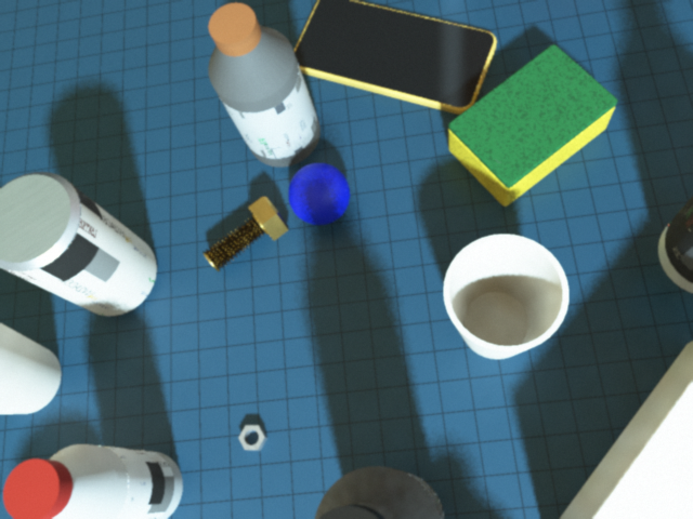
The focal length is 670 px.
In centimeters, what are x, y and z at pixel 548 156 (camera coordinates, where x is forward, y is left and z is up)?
(46.1, -13.9, 7.1)

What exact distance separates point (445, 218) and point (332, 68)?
0.158 m

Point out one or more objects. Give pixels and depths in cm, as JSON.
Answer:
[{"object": "ball", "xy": [318, 194], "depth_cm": 47.1}, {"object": "nut", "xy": [246, 435], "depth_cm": 46.3}, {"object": "sponge", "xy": [530, 123], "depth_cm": 47.0}, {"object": "bolt", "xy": [248, 233], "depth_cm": 49.2}]

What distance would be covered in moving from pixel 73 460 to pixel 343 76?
1.134 feet

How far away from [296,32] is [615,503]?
1.417 feet

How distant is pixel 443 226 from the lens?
496 mm

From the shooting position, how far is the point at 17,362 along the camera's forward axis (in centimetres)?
44.1

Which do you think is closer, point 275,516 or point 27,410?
point 275,516

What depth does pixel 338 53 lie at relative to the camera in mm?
548

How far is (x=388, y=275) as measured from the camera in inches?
19.29

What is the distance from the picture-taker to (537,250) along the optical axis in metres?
0.396

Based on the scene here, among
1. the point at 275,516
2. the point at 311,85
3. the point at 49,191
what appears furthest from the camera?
the point at 311,85

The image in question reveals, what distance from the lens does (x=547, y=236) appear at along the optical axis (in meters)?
0.482

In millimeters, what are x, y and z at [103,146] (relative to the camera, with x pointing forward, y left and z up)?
(562, 205, 95)

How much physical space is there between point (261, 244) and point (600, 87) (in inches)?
10.69

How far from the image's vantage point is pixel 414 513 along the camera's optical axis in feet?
0.933

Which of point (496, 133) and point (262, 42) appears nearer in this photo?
point (262, 42)

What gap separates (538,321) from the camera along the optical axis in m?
0.432
